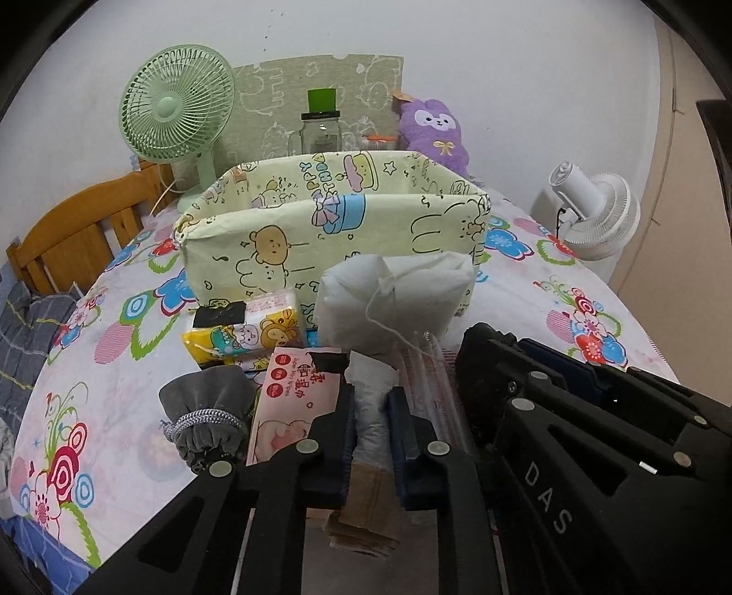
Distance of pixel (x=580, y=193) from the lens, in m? approximately 0.513 m
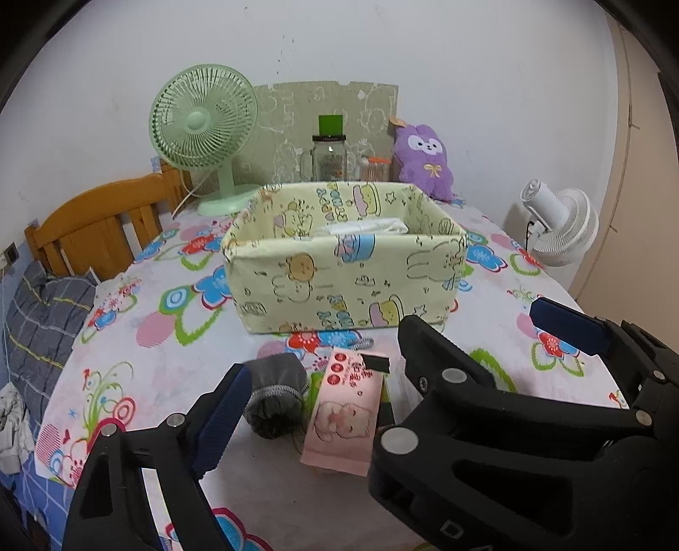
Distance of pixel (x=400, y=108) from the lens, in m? approximately 0.539 m
